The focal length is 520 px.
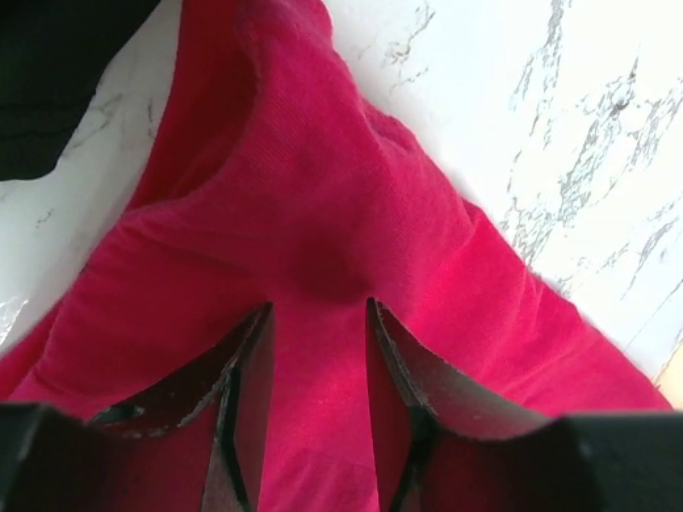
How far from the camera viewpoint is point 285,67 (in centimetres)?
10.2

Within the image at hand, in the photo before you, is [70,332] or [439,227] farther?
[439,227]

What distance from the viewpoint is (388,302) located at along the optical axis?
16.2 centimetres

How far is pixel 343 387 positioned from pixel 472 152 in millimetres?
93

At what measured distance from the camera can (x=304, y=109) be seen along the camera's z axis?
10.8 cm

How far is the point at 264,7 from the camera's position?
100 millimetres

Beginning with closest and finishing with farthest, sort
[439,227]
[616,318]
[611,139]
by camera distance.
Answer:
[439,227]
[611,139]
[616,318]

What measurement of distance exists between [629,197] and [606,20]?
98mm

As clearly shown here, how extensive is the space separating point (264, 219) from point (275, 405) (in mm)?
74

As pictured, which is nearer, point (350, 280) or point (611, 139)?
point (350, 280)

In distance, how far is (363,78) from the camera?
0.143 metres

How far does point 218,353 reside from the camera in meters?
0.102

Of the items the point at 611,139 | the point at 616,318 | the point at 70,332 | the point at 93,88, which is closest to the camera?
the point at 93,88

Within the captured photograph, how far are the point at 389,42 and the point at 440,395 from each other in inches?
3.96

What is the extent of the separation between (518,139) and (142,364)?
0.148 m

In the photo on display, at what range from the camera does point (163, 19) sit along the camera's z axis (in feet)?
0.357

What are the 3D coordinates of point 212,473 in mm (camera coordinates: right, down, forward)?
(-17, 29, 67)

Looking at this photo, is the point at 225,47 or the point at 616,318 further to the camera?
the point at 616,318

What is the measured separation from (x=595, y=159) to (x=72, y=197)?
202 mm

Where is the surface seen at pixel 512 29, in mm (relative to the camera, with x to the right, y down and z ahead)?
(54, -72, 164)

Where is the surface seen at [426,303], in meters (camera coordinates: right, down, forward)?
(0.030, 0.017, 0.185)

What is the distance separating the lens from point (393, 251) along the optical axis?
0.146m

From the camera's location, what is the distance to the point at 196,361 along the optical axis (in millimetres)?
98
